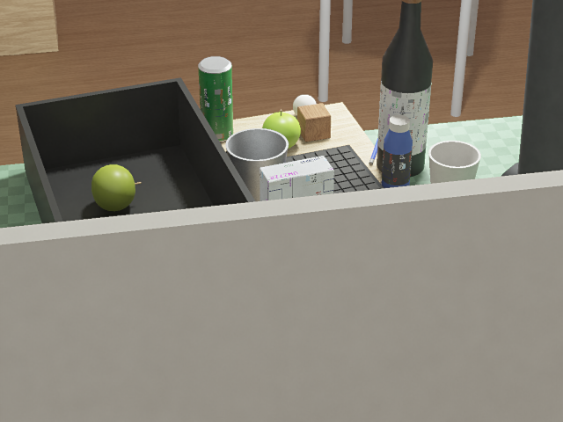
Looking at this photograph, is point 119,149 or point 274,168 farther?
point 119,149

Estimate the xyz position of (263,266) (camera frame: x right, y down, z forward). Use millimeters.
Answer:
(-13, 41, 854)

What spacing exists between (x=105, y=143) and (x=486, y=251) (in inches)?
42.20

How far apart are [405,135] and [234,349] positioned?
90.4 cm

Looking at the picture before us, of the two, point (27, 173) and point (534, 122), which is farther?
point (27, 173)

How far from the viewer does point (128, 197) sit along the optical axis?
171.9 cm

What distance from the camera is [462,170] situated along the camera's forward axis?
66.35 inches

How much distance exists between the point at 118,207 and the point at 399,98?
448mm

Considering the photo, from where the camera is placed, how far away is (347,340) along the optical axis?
90.9cm

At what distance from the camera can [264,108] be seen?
332.1cm

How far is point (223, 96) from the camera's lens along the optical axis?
1866mm

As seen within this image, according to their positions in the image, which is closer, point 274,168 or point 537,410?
point 537,410

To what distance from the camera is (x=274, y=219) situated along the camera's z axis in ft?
2.73

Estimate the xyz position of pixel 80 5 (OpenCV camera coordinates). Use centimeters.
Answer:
(-66.7, -68.1, 388.7)

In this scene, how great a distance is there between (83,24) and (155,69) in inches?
15.86

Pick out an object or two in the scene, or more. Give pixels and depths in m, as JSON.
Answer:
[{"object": "block", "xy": [314, 122], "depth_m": 1.899}]

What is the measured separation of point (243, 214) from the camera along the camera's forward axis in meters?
0.83

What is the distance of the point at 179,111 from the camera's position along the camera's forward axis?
6.095ft
